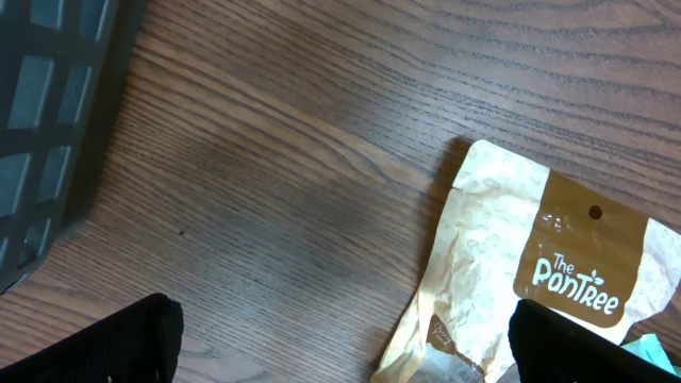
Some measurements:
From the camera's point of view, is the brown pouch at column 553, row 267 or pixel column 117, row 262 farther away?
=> Looks like pixel column 117, row 262.
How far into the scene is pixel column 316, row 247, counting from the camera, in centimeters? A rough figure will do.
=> Estimated at 21 centimeters.
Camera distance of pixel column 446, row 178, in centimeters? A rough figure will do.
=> Roughly 20 centimeters from the viewpoint.
